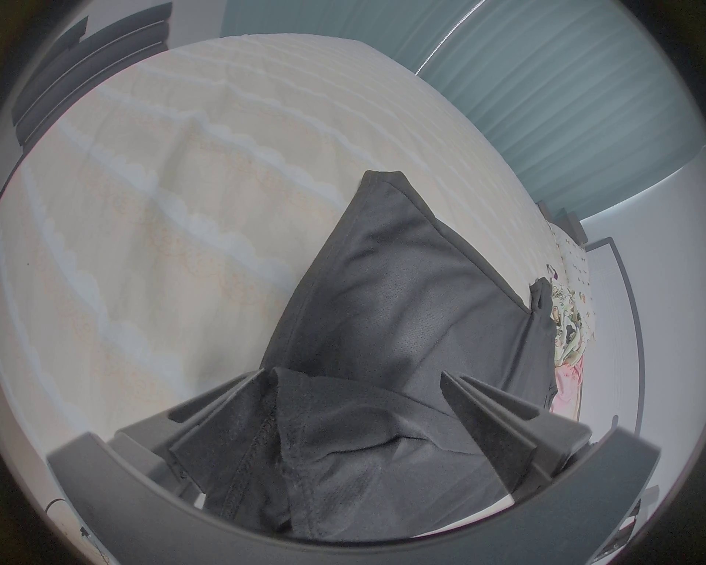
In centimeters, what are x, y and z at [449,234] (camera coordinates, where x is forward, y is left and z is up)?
(18.6, -10.3, 5.1)

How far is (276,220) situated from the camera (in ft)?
0.40

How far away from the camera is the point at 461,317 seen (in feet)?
0.54

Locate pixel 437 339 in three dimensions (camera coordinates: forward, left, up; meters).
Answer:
(0.144, -0.069, -0.046)

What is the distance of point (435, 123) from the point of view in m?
0.35

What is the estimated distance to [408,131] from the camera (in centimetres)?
25.8

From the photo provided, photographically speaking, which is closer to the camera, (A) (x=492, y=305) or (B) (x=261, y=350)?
(B) (x=261, y=350)

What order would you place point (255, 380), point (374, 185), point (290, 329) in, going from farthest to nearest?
point (374, 185) → point (290, 329) → point (255, 380)

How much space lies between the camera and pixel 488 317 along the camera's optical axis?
0.19 meters

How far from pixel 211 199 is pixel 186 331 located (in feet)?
0.28

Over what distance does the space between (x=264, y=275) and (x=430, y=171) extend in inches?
10.25

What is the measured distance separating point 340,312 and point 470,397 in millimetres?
82

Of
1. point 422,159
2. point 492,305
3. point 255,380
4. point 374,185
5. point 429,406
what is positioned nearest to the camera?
point 255,380

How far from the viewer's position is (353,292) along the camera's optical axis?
0.12 m

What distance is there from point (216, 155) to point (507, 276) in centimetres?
40.4

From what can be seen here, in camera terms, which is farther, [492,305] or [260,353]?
[492,305]

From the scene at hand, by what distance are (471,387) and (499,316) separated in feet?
0.61

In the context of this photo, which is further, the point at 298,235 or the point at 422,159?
the point at 422,159

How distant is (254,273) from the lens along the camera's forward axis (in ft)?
0.35

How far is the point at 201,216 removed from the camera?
0.322ft

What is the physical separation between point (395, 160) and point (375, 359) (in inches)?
8.67

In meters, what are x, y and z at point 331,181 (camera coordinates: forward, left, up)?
(0.151, 0.018, 0.086)

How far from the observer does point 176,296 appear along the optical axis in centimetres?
8.2
